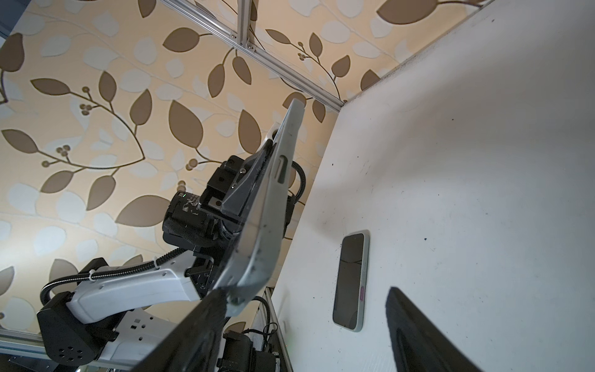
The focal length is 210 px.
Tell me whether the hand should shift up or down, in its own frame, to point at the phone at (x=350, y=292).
down
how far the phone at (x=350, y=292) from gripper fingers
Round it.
31 cm
